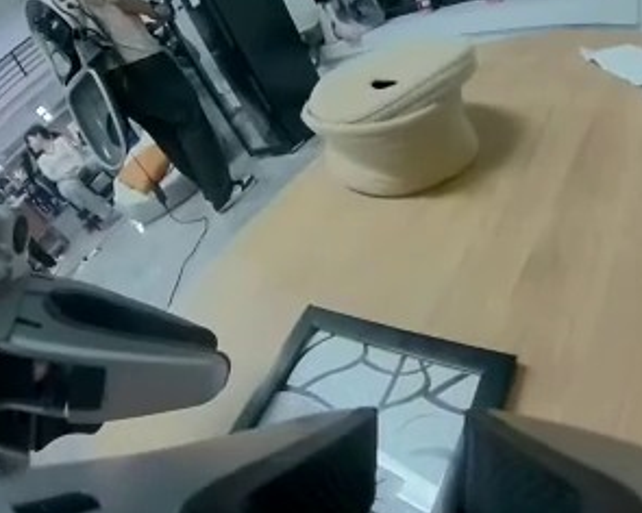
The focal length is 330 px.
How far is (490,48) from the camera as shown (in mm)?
482

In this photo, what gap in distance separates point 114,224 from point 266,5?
2487mm

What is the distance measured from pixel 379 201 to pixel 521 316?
18.3cm

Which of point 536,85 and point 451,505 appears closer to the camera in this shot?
point 451,505

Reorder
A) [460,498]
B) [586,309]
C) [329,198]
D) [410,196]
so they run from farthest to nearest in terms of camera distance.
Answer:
[329,198] → [410,196] → [586,309] → [460,498]

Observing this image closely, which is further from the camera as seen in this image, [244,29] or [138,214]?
[138,214]

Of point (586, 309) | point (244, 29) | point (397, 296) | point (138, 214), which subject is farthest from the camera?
point (138, 214)

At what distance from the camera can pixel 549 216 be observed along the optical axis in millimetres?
196

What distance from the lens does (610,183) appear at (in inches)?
7.17

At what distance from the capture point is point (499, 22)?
1.05 metres

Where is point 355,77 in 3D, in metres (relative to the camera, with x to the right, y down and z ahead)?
(0.032, -0.205, 0.346)

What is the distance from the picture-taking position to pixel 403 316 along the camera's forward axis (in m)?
0.21

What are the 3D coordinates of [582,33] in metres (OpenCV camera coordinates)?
(0.431, -0.407, 0.383)

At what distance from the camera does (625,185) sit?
0.568ft

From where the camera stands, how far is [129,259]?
2145mm

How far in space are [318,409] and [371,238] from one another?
150 mm

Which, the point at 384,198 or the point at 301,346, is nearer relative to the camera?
the point at 301,346

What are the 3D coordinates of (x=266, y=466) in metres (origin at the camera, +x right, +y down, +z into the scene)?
(-0.015, 0.049, 0.071)

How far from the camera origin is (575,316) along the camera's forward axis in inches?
5.67

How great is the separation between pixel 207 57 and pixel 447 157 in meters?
1.84

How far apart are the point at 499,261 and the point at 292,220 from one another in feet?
0.77

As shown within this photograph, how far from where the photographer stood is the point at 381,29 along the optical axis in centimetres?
159.3

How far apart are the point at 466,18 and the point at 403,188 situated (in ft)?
4.76
